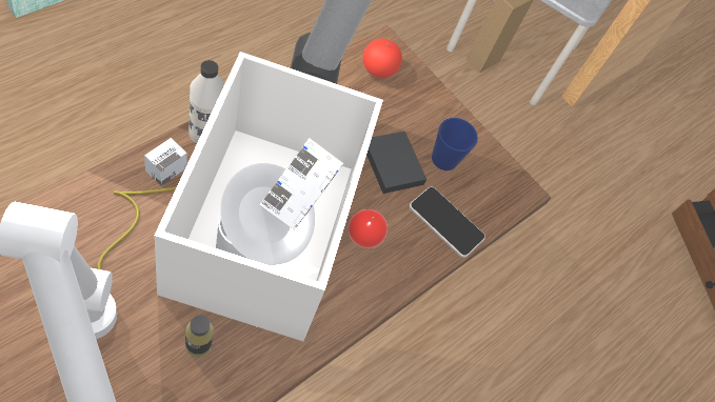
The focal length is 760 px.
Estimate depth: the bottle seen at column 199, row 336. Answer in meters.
1.18
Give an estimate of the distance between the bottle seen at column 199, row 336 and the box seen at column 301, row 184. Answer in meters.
0.28
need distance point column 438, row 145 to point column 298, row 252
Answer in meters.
0.40
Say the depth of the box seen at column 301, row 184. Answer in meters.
1.19
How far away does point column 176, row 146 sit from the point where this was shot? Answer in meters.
1.38
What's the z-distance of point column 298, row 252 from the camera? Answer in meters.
1.26
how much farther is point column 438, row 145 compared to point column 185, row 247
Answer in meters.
0.38
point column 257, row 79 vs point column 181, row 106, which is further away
point column 181, row 106
